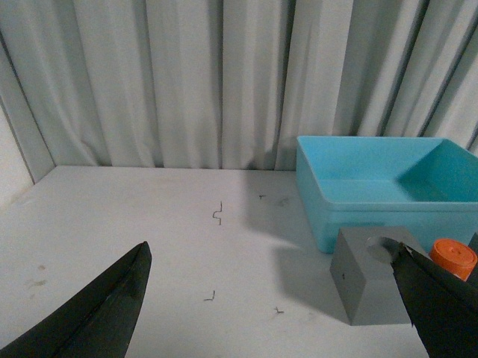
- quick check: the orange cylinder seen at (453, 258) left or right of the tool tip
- Right.
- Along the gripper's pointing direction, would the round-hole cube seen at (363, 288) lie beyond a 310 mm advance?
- No.
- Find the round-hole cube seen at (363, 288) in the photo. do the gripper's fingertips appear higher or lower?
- Higher.
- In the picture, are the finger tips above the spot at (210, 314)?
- Yes.
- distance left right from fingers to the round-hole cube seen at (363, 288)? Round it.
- 5 in to the right.
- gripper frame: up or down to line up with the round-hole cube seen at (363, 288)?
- Down.
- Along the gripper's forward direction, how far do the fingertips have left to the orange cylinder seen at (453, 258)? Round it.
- 7 in.
